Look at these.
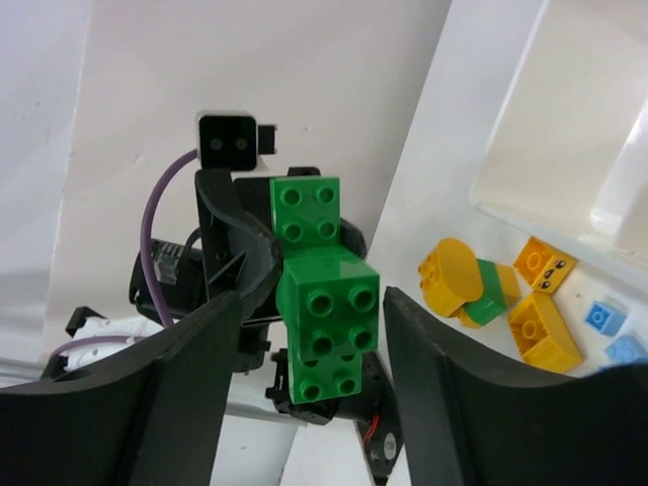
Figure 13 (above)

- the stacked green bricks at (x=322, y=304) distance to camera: 0.144 meters
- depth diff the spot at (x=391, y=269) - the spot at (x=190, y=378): 0.526 meters
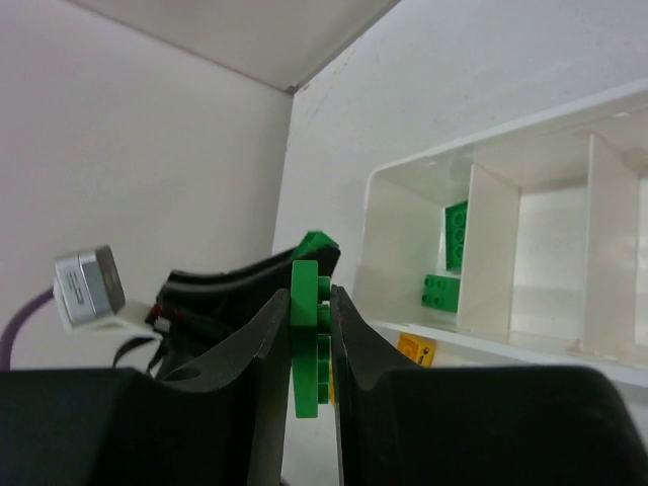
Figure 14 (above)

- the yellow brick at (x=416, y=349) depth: 0.385 meters
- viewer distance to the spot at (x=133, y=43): 0.748 meters
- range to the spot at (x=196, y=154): 0.801 meters
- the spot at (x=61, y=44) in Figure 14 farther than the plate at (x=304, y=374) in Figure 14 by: 0.543 meters
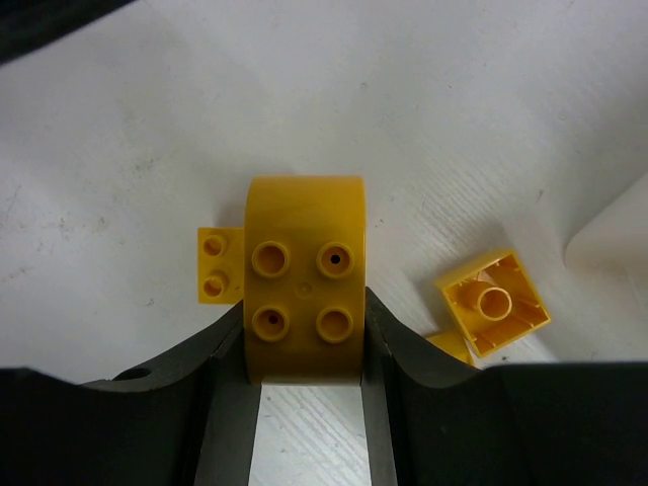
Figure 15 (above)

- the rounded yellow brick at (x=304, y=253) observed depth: 0.108 meters
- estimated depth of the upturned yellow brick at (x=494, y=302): 0.155 meters
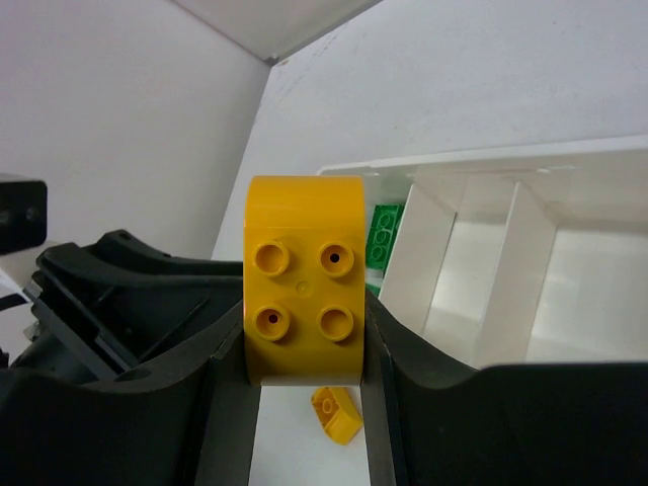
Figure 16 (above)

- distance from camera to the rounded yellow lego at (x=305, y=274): 0.110 meters
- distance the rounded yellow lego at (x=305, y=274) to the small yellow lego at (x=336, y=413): 0.293 meters
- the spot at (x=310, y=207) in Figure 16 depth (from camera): 0.111 meters
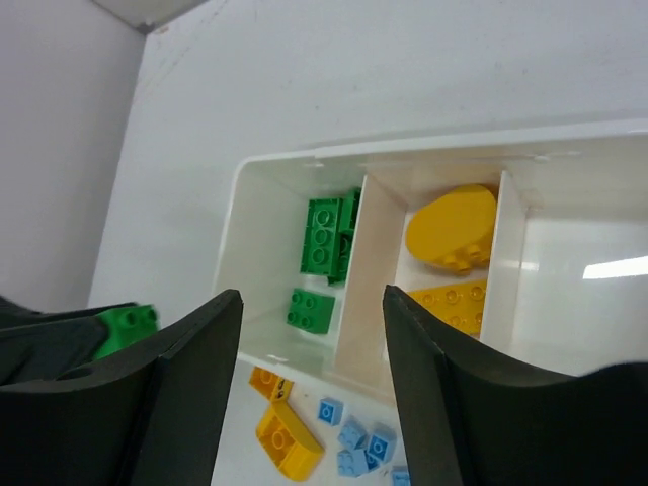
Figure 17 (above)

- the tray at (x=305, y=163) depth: 0.273 meters
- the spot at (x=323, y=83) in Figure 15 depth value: 0.175 meters
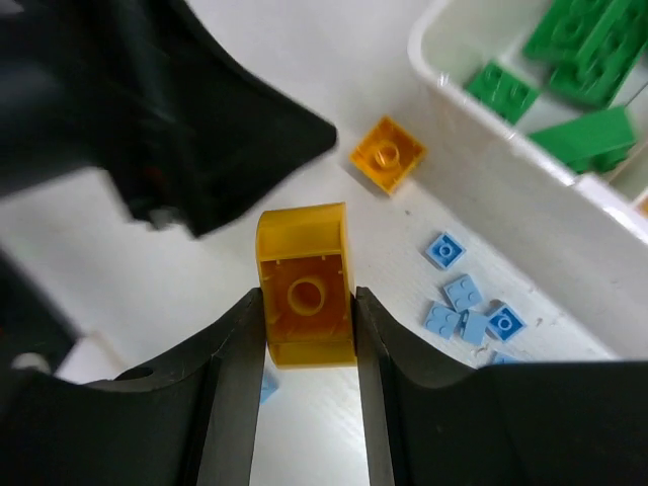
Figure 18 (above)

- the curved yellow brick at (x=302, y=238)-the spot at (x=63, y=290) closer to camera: the curved yellow brick at (x=302, y=238)
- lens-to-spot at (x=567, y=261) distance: 0.213 meters
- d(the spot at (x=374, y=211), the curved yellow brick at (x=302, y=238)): 0.113 meters
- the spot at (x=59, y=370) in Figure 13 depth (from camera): 0.430 meters
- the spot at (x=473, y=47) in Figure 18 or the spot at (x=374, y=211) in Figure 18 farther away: the spot at (x=374, y=211) in Figure 18
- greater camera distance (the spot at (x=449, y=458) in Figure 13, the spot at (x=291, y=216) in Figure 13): the spot at (x=291, y=216) in Figure 13
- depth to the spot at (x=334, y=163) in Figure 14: 0.630 meters
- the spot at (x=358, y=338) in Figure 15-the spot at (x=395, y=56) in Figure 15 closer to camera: the spot at (x=358, y=338) in Figure 15
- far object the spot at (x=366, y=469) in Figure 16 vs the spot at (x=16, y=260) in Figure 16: the spot at (x=366, y=469) in Figure 16
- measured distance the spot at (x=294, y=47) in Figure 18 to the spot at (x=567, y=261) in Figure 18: 0.207 meters
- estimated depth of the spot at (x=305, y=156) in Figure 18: 0.181 meters
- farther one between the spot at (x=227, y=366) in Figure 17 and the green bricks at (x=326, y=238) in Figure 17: the green bricks at (x=326, y=238) in Figure 17
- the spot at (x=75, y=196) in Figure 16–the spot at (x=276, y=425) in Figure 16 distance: 0.531 meters
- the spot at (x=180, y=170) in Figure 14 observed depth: 0.783 meters
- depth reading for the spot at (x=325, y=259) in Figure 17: 0.319 meters
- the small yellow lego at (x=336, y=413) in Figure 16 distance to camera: 0.364 meters
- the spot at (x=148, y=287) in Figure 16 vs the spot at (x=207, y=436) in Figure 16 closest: the spot at (x=207, y=436) in Figure 16
